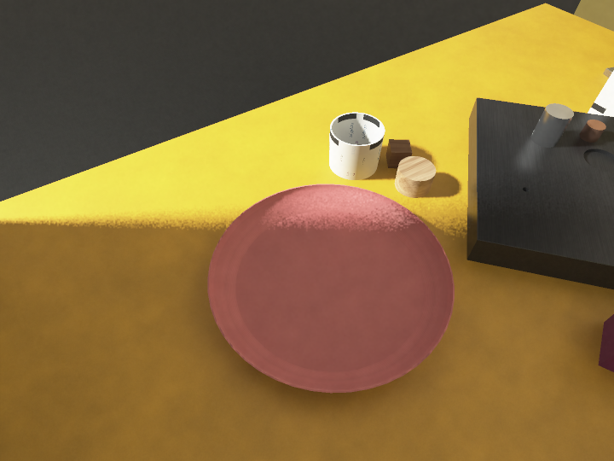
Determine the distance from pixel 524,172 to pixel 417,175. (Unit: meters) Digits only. 0.10
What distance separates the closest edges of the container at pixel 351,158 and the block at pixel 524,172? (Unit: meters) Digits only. 0.09
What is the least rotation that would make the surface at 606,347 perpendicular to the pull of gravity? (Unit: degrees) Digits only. 90
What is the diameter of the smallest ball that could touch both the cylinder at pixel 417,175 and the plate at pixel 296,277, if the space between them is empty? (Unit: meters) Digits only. 0.03
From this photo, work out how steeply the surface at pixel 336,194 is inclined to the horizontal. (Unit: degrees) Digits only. 42
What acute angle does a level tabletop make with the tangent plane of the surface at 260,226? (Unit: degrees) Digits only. 30
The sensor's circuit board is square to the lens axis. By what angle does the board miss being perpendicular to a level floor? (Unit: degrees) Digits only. 51
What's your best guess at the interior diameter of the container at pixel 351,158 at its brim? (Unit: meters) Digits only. 0.05
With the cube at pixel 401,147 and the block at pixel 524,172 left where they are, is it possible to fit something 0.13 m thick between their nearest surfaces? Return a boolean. False
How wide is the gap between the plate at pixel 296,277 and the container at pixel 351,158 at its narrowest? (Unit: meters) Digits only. 0.03
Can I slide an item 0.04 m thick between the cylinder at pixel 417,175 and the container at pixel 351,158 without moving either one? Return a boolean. False
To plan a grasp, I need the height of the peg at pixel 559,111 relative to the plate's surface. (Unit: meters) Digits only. 0.03
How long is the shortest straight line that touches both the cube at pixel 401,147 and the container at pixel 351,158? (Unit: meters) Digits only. 0.01
